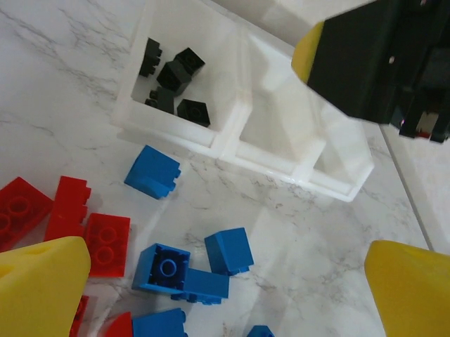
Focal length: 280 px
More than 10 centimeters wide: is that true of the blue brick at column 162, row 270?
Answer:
nope
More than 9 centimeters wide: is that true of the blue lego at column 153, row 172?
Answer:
nope
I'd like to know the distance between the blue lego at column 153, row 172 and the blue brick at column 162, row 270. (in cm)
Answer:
I'd say 8.8 centimeters.
